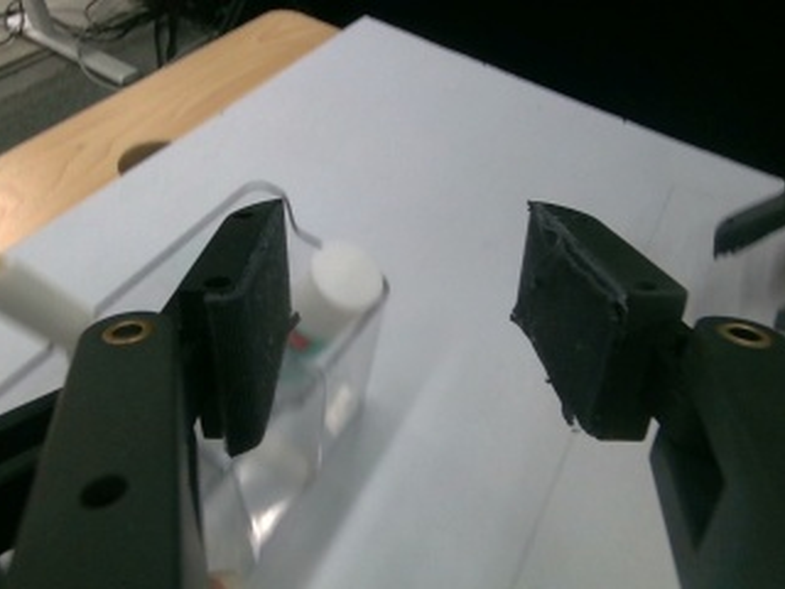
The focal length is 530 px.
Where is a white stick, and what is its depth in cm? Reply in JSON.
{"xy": [23, 295], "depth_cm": 11.7}
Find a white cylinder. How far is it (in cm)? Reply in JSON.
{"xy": [342, 281], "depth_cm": 19.8}
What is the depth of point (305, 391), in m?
0.157
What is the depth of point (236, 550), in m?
0.174
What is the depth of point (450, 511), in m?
0.224
